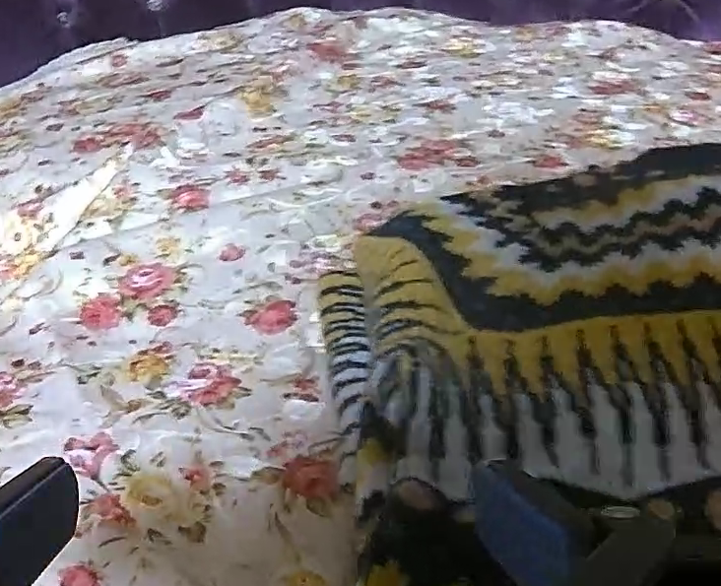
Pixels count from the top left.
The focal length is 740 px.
depth from camera for point <632, 247>
I need it in centimetres. Return JSON.
=> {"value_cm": 26.9}
At what distance from the camera does point <184, 70> appear (centimetres)? Return JSON.
=> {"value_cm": 61.0}
Work out how far point <493, 162> is from point <184, 70>. I need it in centimetres. Return JSON.
=> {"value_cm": 31.6}
How far is point <561, 371> from me, looking through this camera (centimetres)? Return JSON.
=> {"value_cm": 21.2}
If you measured from the camera, would point <448, 142> or point <666, 46> be closer? Return JSON.
=> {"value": "point <448, 142>"}
